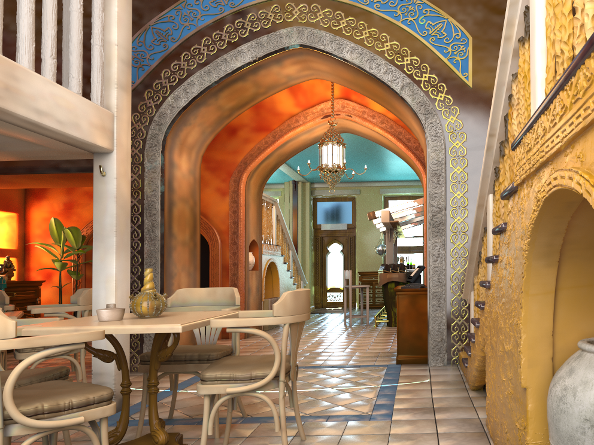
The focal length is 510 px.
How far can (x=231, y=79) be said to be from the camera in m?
7.63

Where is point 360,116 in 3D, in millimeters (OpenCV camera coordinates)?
(1231, -2096, 10287)

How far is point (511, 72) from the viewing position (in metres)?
3.11

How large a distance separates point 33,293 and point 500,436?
9.93 meters

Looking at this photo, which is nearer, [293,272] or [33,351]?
[33,351]

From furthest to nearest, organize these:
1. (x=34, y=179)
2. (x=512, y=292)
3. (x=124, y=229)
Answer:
(x=34, y=179)
(x=124, y=229)
(x=512, y=292)

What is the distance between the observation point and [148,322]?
3434 millimetres

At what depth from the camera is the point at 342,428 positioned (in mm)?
4099

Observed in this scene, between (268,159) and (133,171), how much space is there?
3728 mm

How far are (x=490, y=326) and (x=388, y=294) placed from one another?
7.85 metres

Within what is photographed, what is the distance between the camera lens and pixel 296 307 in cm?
347

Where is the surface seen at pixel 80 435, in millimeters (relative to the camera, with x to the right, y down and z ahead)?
(-1690, 1748, 4556)

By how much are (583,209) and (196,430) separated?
11.8 feet

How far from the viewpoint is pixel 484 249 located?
4.56m

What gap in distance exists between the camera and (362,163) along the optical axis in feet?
49.3

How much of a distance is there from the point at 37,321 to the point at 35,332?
76 cm

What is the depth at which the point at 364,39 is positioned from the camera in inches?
282

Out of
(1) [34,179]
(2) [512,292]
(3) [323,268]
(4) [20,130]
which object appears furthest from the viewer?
(3) [323,268]

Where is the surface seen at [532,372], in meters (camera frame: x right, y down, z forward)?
(1.17, 0.75, 2.33)

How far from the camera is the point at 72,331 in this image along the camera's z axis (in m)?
3.32

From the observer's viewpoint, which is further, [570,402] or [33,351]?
[33,351]

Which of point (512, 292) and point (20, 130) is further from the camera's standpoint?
point (20, 130)

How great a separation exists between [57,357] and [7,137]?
2097 millimetres
